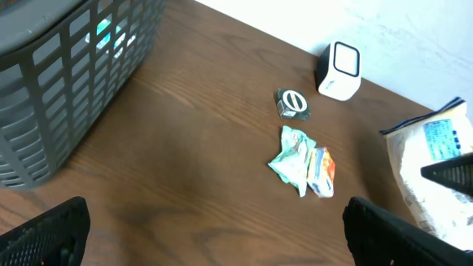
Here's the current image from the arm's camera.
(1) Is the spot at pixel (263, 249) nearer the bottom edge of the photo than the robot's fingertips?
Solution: Yes.
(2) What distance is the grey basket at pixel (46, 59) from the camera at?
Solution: 17.9 cm or so.
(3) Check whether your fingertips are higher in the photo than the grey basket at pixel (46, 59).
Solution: No.
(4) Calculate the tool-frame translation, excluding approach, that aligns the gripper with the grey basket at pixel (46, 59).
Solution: Move 11.4 cm to the left and 3.1 cm up.
